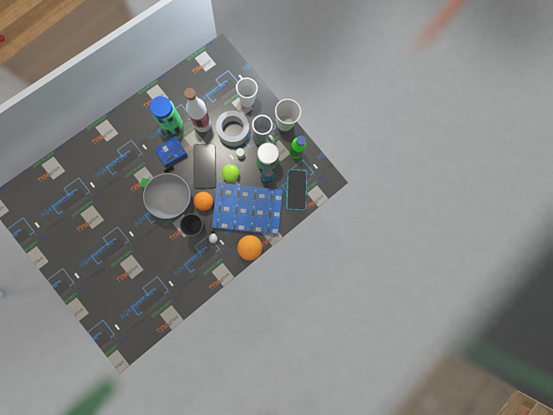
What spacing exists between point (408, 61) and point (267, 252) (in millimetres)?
1583

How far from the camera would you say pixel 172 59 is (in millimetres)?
1188

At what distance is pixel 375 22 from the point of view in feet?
6.85

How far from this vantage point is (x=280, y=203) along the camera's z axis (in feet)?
3.53

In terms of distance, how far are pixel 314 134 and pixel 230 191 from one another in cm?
106.0

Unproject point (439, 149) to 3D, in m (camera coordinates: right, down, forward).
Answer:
(1.067, -0.378, 2.015)

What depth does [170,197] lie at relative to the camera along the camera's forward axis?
1.06 metres

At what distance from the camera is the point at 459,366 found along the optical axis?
6.102 feet

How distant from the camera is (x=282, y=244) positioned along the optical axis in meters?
1.86

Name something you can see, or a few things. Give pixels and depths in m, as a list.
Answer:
- bottle [267,176]: 1.002 m
- can [267,156]: 0.998 m
- jar [166,115]: 0.949 m

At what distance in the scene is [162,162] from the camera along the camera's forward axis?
3.452ft

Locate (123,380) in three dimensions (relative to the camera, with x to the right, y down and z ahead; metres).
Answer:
(-0.847, 0.954, 1.702)

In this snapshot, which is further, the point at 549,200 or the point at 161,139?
the point at 549,200

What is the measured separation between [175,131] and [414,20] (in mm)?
1954

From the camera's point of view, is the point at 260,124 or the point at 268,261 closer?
the point at 260,124

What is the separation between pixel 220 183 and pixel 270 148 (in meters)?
0.22

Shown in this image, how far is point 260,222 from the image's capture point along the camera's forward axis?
1.06 metres
